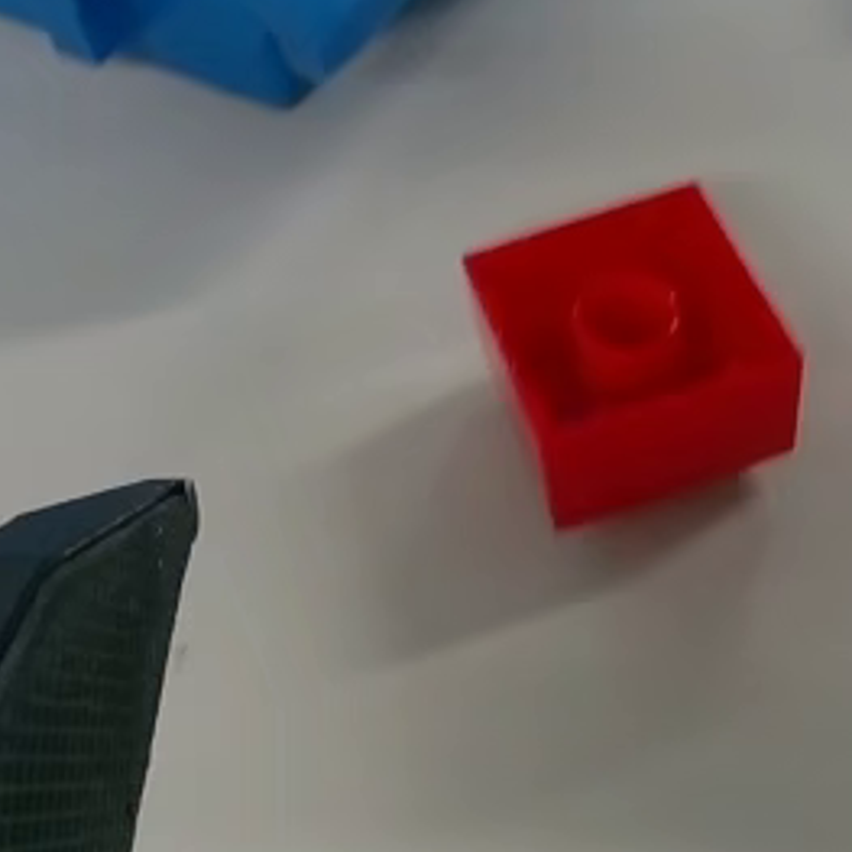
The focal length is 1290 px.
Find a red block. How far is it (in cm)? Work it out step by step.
Position in the image: (649, 357)
Opposite edges: (599, 216), (695, 488)
Size in the image = √((695 - 599)² + (488 - 216)²) = 288 px
True size ≈ 3.5 cm
Depth = focal length · true size / size in the image = 1290 · 3.5 / 288 = 15.7 cm
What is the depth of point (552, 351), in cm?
15.7
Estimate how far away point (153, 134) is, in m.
0.222
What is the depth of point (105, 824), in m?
0.081
